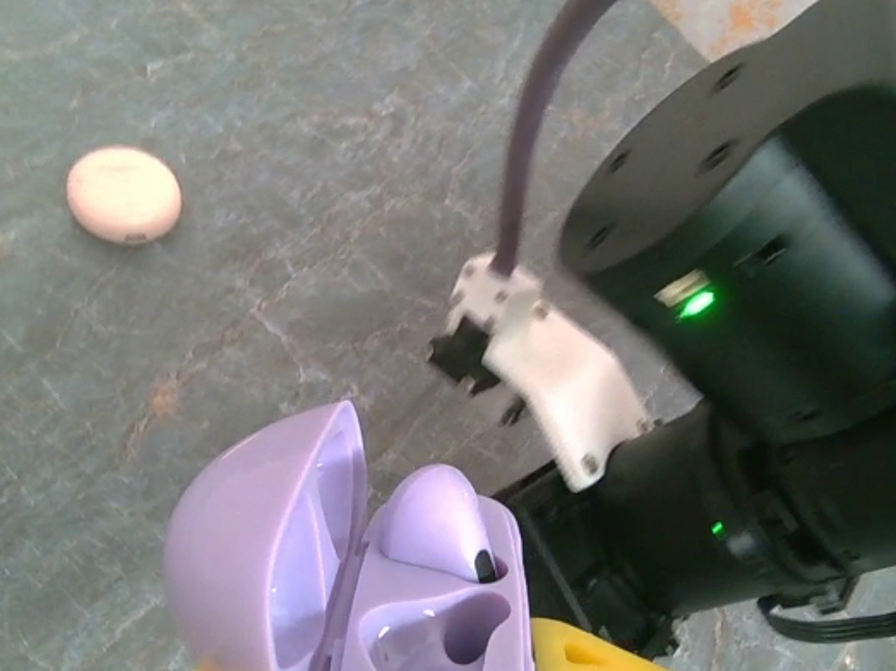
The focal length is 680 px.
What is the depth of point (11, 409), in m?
0.266
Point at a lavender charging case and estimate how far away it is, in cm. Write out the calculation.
Position in the image: (293, 611)
Endpoints: (173, 611), (526, 611)
Size in pixels = 526 - 173 = 353 px
Actual size ≈ 3.7 cm
Depth = focal length × actual size / size in pixels = 680 × 3.7 / 353 = 7.1 cm
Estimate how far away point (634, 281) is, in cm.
12.5
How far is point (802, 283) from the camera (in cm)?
11.8
